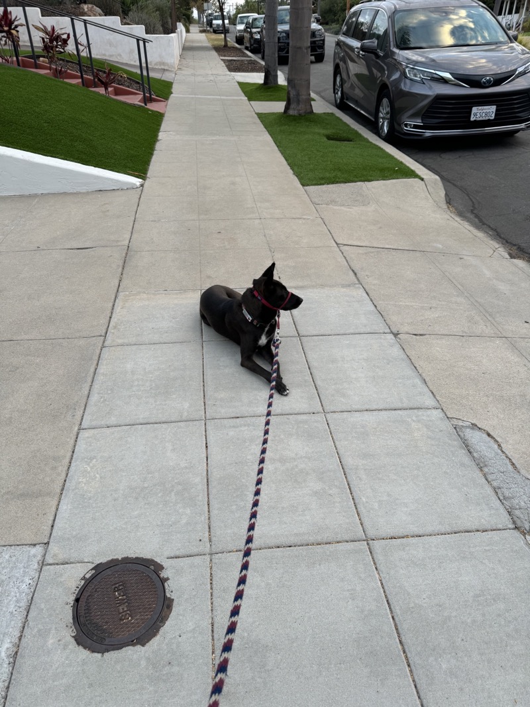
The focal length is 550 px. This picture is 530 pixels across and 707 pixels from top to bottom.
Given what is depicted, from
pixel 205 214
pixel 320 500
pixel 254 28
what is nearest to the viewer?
pixel 320 500

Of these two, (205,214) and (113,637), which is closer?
(113,637)

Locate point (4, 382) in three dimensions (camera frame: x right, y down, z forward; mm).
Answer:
(-1947, 218, 4078)

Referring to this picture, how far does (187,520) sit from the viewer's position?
116 inches

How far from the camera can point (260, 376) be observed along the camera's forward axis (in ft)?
13.5

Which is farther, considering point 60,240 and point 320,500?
point 60,240

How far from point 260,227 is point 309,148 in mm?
4386

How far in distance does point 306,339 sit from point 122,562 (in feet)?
8.32

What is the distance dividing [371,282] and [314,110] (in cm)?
1006

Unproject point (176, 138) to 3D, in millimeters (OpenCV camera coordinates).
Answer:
(-1845, -4479, 11391)

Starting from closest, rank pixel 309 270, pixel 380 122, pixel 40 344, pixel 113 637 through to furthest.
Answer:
pixel 113 637 < pixel 40 344 < pixel 309 270 < pixel 380 122

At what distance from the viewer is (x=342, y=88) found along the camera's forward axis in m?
13.7

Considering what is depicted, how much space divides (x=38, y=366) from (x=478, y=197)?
22.0 ft

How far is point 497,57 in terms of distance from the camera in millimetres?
9352

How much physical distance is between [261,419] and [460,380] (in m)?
1.60

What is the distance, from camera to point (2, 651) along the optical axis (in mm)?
2346

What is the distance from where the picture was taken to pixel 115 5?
74.9 feet

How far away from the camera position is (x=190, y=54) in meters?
30.2

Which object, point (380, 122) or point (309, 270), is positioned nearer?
point (309, 270)

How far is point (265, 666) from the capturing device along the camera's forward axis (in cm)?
229

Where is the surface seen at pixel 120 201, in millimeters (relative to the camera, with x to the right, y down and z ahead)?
(-2062, -2171, 7812)

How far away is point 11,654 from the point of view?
91.8 inches

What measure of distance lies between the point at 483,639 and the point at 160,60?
23647mm
